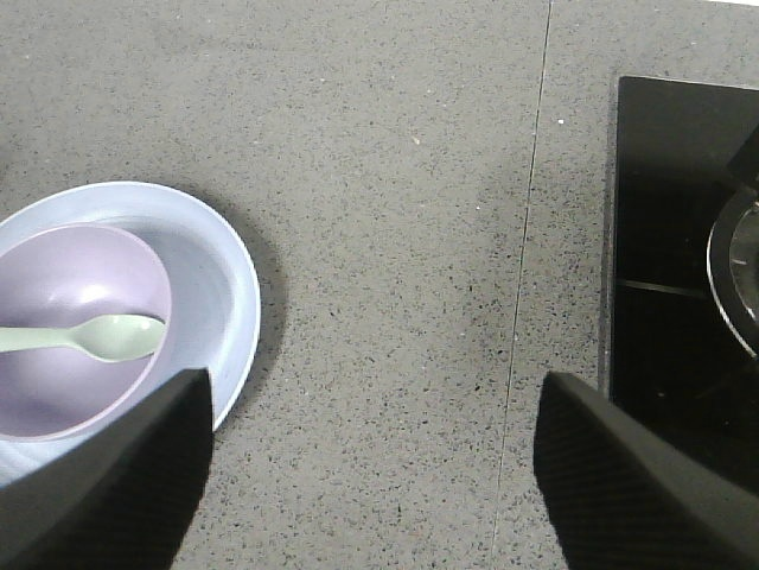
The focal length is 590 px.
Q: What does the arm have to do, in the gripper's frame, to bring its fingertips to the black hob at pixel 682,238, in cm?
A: It's 21.3 cm right, 5.8 cm down and 28.6 cm forward in the gripper's frame.
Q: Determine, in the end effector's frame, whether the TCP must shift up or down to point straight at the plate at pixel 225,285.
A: In the tool frame, the vertical direction toward the plate at pixel 225,285 is down.
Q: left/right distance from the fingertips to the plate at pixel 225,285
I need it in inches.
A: From here, 4.0 in left.
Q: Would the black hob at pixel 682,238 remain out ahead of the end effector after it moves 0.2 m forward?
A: Yes.
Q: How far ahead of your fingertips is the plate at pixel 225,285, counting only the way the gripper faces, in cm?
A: Still 26.8 cm.
